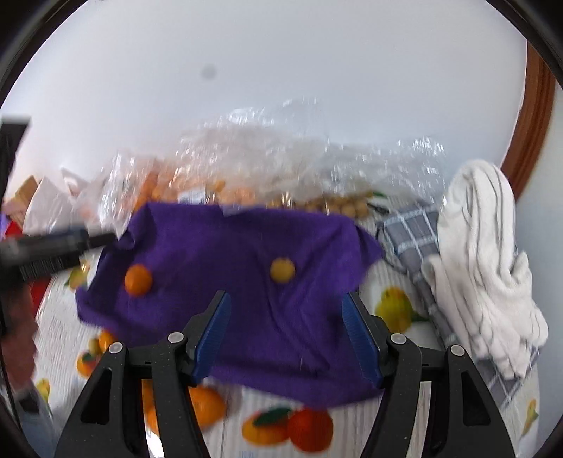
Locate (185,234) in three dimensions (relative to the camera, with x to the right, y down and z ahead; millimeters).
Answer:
(-149, -7, 298)

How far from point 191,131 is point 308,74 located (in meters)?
0.214

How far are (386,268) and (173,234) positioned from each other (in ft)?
1.014

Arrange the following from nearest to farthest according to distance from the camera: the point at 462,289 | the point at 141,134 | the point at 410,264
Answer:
the point at 462,289
the point at 410,264
the point at 141,134

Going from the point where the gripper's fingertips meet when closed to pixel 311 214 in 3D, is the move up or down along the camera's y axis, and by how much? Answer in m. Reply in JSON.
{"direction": "up", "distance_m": 0.069}

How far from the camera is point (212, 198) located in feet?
1.008

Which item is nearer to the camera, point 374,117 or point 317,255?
point 317,255

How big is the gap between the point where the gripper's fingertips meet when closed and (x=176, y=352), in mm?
78

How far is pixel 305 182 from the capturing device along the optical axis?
0.282 m

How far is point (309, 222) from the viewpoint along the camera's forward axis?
10.85 inches

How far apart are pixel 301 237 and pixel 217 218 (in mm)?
120

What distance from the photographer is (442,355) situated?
60 millimetres

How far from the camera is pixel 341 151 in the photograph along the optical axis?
0.251m

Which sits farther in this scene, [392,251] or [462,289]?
[392,251]

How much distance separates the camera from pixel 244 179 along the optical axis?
0.304m

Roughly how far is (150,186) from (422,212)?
43.5 cm

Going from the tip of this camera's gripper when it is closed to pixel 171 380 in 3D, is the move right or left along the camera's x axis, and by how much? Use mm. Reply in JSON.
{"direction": "left", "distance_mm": 36}

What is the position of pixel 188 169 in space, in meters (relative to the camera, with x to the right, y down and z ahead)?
(-0.160, -0.114, 0.316)

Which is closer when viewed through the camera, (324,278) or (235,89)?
(324,278)

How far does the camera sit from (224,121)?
0.285 m

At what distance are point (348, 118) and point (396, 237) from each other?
0.197 m

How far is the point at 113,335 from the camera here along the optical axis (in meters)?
0.170

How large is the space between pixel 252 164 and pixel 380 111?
220 mm

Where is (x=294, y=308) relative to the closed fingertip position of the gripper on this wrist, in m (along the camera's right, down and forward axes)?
(0.008, 0.037, 0.093)

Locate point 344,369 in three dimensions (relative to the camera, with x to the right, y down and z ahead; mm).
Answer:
(54, 120, 169)

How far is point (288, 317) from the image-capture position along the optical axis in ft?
0.704

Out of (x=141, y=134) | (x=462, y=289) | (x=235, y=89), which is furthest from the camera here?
(x=141, y=134)
